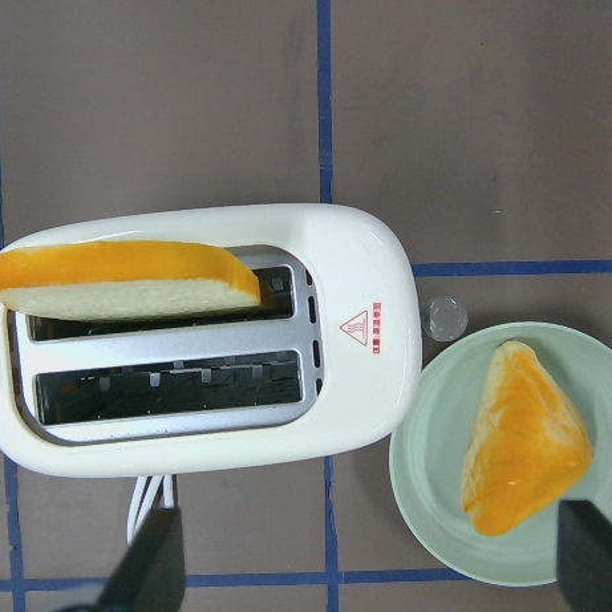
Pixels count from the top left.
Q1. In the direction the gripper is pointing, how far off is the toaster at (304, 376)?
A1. about 14.4 cm

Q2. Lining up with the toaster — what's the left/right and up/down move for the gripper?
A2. 2.0 cm to the left and 0.1 cm up

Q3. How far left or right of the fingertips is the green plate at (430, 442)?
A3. 7.1 cm to the right

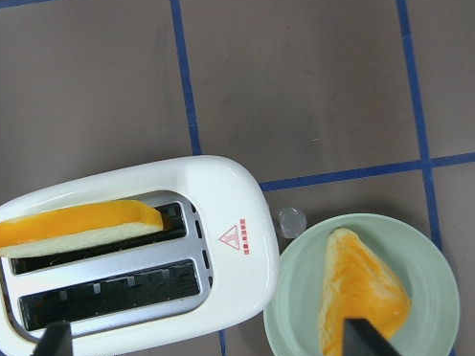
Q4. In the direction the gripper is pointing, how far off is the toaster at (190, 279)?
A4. about 18.1 cm

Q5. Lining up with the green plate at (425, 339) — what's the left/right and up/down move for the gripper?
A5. 25.3 cm to the right and 15.3 cm down

